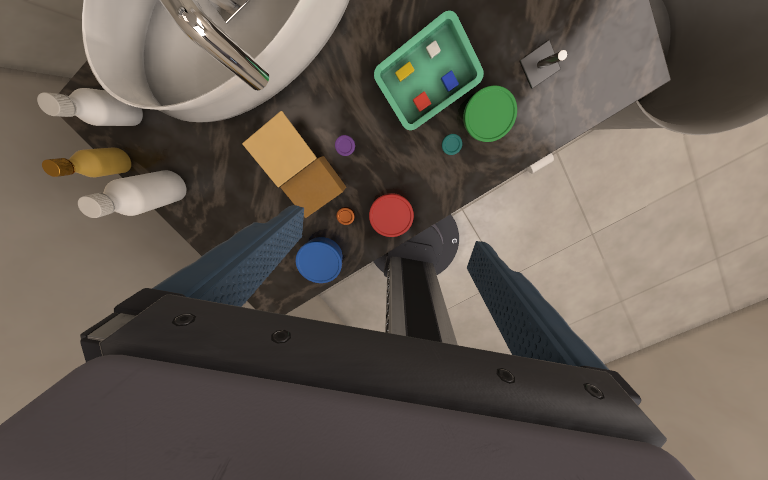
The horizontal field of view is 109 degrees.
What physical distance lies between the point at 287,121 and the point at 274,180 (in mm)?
114

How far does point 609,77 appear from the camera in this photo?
51.0cm

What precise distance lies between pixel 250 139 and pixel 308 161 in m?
0.112

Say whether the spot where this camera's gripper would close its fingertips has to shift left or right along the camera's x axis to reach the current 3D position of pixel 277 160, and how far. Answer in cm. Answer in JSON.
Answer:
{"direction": "left", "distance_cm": 20.6}

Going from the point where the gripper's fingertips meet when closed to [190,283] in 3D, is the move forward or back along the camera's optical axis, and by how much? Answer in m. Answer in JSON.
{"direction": "back", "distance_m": 0.111}

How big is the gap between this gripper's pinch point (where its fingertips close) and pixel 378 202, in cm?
37.4

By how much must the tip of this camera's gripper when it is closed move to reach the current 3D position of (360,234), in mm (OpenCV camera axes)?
(-58, -12, 433)

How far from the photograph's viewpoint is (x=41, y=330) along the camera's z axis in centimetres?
60.7

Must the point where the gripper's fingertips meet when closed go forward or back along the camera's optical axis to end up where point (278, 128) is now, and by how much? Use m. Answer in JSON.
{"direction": "forward", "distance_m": 0.295}

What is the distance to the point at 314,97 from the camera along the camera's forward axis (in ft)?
1.756

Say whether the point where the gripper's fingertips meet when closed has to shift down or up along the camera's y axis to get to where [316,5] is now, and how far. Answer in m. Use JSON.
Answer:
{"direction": "up", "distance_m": 0.351}

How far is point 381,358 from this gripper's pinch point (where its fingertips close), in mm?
143

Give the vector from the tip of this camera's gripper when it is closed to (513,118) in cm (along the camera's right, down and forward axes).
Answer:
(23.5, -22.2, 29.7)

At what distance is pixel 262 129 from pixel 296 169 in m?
0.090

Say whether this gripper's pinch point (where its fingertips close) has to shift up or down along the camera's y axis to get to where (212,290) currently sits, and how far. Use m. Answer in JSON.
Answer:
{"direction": "down", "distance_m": 0.019}

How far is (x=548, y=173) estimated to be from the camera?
4.372 ft

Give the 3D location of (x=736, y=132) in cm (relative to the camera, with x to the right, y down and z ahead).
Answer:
(159.3, -48.6, 124.3)

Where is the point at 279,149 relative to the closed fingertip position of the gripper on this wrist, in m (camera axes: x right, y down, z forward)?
(-0.200, -0.169, 0.309)

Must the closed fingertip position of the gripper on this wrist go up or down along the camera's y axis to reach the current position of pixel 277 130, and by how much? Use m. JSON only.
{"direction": "up", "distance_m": 0.200}

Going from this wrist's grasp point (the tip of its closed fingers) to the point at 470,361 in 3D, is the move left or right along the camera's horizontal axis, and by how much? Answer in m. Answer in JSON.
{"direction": "right", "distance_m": 0.020}
